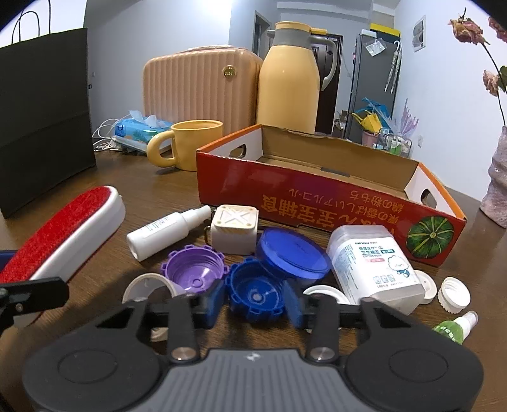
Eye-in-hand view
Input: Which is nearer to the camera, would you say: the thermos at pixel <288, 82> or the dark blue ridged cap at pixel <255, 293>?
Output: dark blue ridged cap
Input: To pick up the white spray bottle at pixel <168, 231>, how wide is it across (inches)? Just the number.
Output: 1.1
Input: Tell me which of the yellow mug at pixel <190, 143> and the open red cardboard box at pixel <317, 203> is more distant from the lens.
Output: yellow mug
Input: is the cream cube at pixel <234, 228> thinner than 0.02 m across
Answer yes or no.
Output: No.
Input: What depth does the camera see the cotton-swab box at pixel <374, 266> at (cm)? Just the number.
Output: 16.4
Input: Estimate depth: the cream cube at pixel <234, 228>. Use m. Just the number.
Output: 0.213
